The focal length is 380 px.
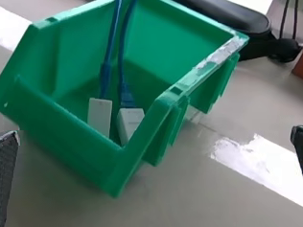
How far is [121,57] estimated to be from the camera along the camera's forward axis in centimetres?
31.8

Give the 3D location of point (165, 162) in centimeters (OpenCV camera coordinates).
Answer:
(1.0, 3.7, 29.4)

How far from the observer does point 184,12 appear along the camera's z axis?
341mm

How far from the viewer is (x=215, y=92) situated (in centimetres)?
33.0

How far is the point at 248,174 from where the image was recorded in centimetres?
30.9

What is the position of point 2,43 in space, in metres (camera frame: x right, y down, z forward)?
(-0.147, -0.069, 0.361)

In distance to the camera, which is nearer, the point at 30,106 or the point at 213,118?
the point at 30,106

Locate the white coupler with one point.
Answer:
[129, 124]

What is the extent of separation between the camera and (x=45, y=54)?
0.886ft

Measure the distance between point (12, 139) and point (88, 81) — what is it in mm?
243

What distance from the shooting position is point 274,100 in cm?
40.5

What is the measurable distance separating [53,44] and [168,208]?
0.142 metres

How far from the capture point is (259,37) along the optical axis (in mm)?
474

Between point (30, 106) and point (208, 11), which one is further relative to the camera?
point (208, 11)

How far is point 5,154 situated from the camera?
0.092 m

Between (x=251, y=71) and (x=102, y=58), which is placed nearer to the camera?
(x=102, y=58)

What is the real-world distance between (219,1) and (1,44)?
0.940 feet

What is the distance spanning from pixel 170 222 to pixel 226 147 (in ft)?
0.320

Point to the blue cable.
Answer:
(122, 52)
